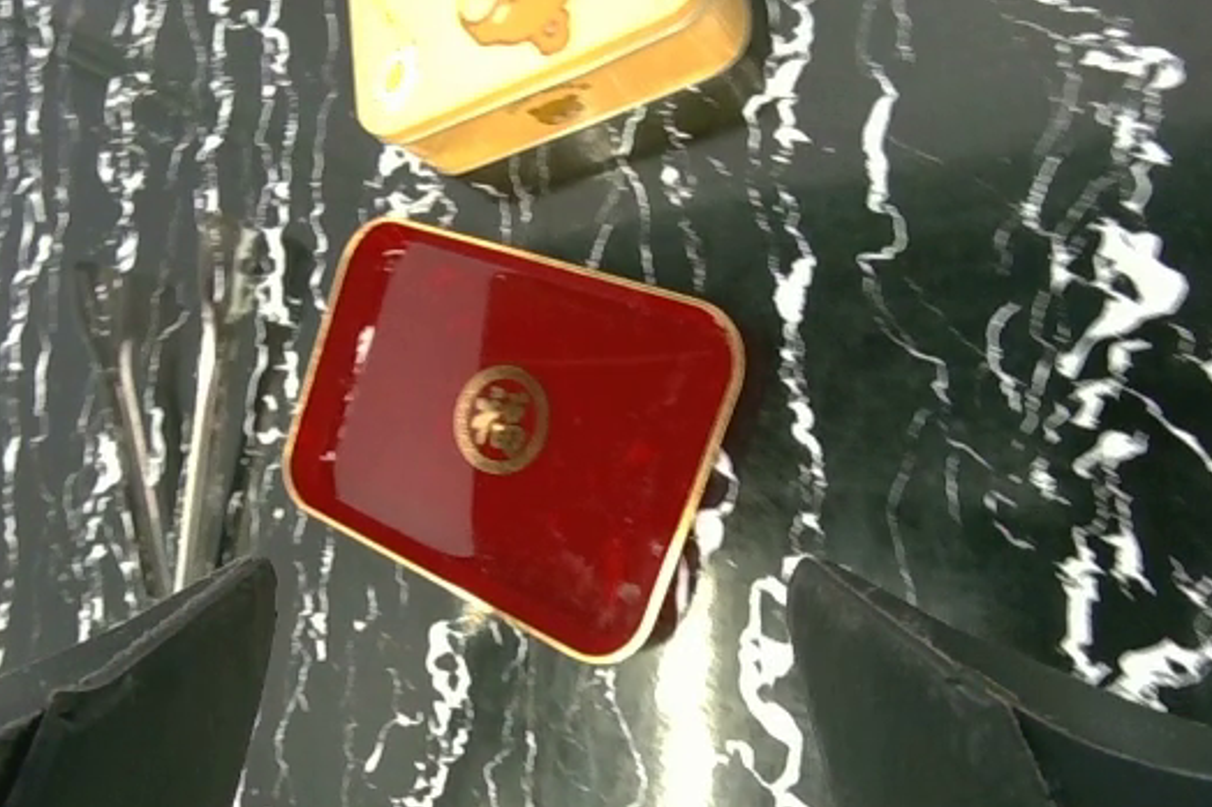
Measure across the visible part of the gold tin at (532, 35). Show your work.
Real size ≈ 19.3 cm
Edge pixels: (352, 35), (748, 35)
Size in the image = 748 − 352 = 396 px
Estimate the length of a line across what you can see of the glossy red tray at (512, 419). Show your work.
Real size ≈ 16.8 cm
Edge pixels: (451, 588), (560, 263)
Size in the image = √((560 − 451)² + (588 − 263)²) = 343 px
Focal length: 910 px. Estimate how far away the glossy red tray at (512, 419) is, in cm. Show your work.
Depth = focal length × real size / size in the image = 910 × 16.8 / 343 = 44.6 cm
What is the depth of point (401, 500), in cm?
49.1
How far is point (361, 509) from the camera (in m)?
0.51
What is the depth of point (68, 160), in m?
0.68
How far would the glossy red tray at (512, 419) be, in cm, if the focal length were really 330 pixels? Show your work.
Depth = focal length × real size / size in the image = 330 × 16.8 / 343 = 16.2 cm
